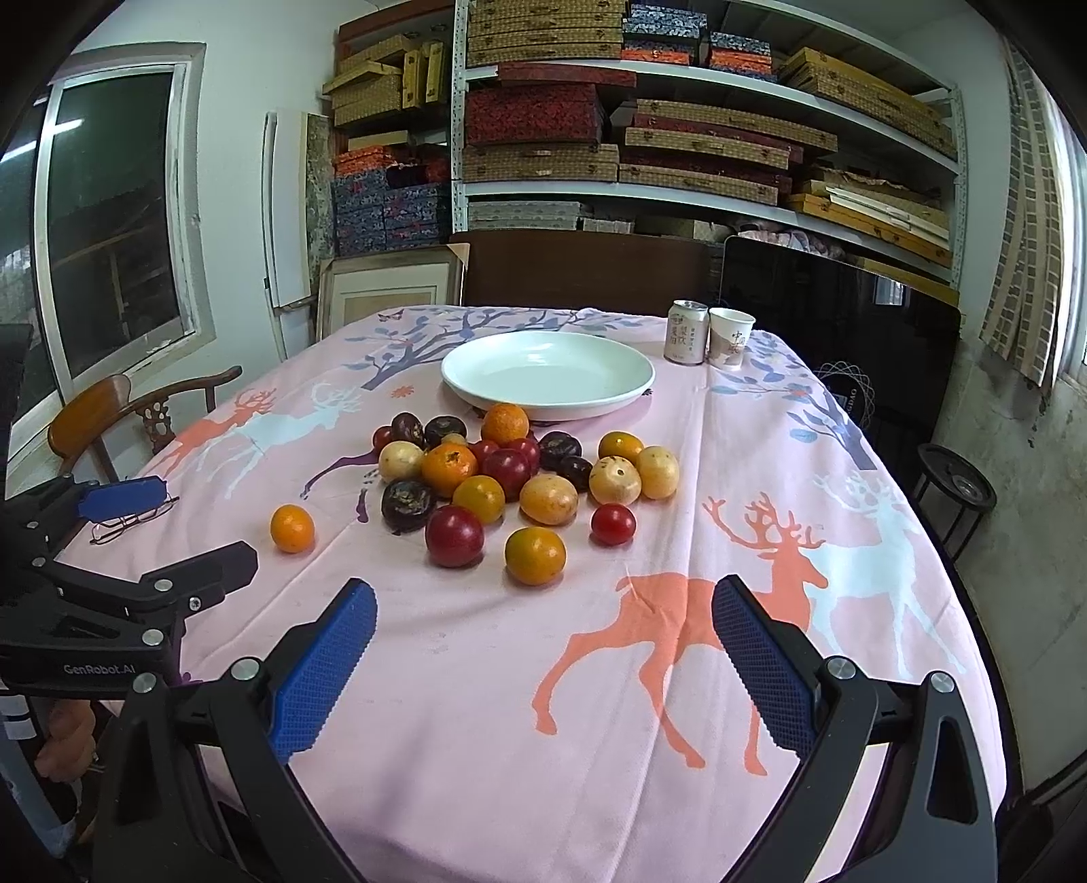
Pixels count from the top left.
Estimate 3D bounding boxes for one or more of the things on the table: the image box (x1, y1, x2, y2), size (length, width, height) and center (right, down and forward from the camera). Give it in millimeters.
1. orange citrus fruit: [505, 526, 567, 586]; [34, 26, 27]; [-5, 74, 255] mm
2. red tomato: [425, 505, 484, 567]; [37, 26, 32]; [-58, 65, 266] mm
3. red tomato: [590, 504, 637, 546]; [30, 19, 20]; [49, 61, 286] mm

